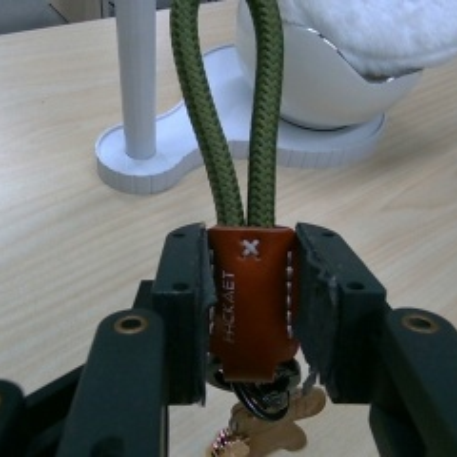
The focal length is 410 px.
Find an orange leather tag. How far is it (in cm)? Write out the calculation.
Position in the image: (252, 341)
Endpoints: (252, 226), (255, 381)
Apparent size = √((255 − 252)² + (381 − 226)²) = 155 px
True size ≈ 3.3 cm
Distance = focal length × true size / apparent size = 410 × 3.3 / 155 = 8.7 cm
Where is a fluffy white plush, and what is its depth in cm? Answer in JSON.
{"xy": [395, 37], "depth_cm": 24.8}
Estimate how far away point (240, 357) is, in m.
0.088
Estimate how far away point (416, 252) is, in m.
0.259
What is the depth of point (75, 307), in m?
0.205
